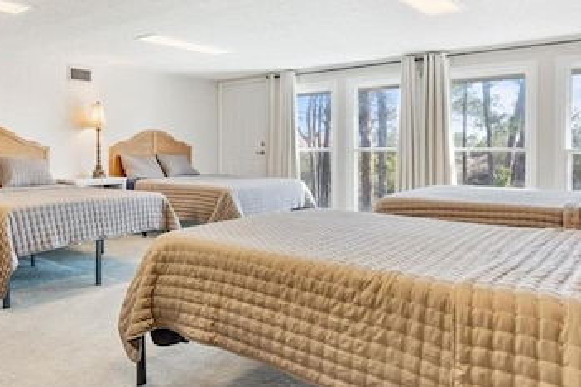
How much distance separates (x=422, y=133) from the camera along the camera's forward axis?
5.89 metres

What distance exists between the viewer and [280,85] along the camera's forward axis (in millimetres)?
6970

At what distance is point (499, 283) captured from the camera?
4.89ft

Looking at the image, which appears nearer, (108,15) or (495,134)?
(108,15)

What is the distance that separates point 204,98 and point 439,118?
11.5ft

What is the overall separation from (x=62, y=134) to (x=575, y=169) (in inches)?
217

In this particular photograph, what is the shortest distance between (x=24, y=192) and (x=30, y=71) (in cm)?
182

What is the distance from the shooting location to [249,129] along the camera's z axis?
24.6 feet

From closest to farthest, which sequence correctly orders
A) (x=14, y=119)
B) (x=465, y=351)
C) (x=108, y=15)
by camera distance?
1. (x=465, y=351)
2. (x=108, y=15)
3. (x=14, y=119)

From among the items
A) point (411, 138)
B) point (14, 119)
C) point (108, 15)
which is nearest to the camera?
point (108, 15)

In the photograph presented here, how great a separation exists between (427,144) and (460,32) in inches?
56.9

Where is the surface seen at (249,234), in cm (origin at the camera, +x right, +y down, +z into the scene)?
(-19, 17, 219)

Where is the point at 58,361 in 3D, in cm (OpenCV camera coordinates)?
(-117, 84, 238)

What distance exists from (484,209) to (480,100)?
2.62m

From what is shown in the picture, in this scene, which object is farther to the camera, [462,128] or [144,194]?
[462,128]

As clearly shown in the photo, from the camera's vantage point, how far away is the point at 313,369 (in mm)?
1657

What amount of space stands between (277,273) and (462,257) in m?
0.66

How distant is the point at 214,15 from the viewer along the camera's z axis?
12.6 feet

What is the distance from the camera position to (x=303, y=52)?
5506mm

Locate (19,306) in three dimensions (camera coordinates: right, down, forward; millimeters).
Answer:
(-1816, 759, 3112)

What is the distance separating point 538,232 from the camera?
8.12 ft

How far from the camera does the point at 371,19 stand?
4.15m

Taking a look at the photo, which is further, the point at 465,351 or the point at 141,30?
the point at 141,30
